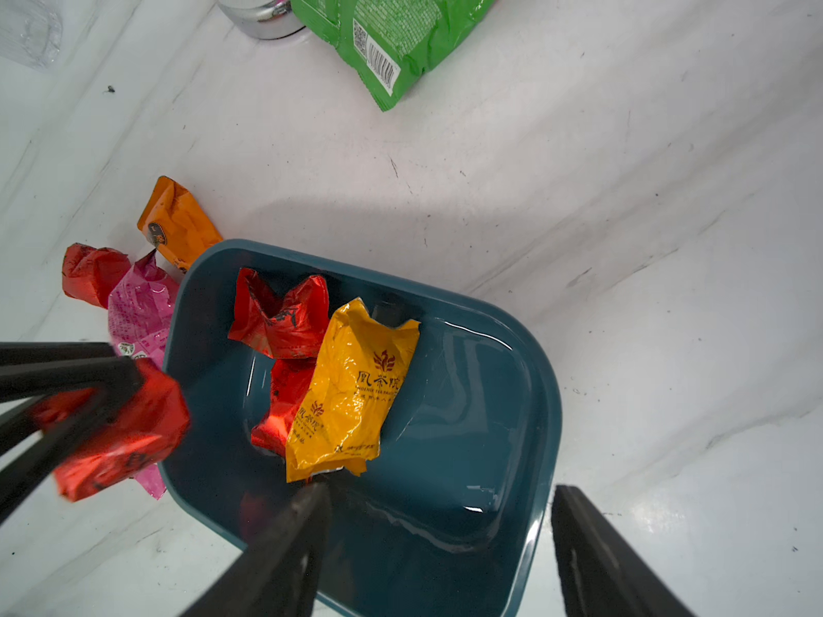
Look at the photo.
How far to go forward till I'm level with the red bag located at (153, 438)? Reply in plain English. 54 mm more.
Should the end effector go left or right so it's aligned with the red sachet located at (94, 268)? Reply in plain English. I'd say left.
How far are the pincers' tips from the smoother yellow sachet located at (365, 352)? Reply in plain English. Estimated at 110 mm.
Which way must you shift to be aligned with the red bag located at (153, 438): left or right? Reply in plain English. Hmm, left.
Forward gap along the gripper's pointing direction between gripper tips and the red sachet located at (94, 268)? Reply in plain English. 215 mm or so.
